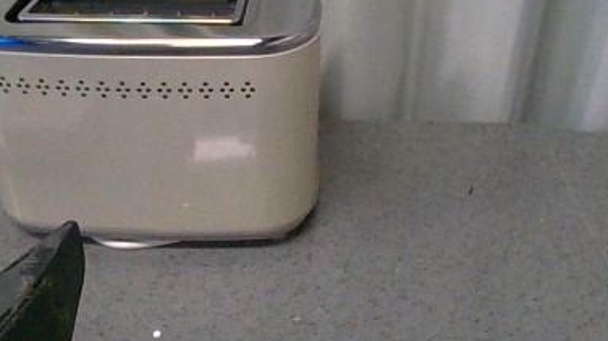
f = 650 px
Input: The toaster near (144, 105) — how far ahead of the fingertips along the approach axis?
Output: 0.286 metres
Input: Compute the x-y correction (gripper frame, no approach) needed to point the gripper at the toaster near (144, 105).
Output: 0.099 metres to the left and 0.148 metres down
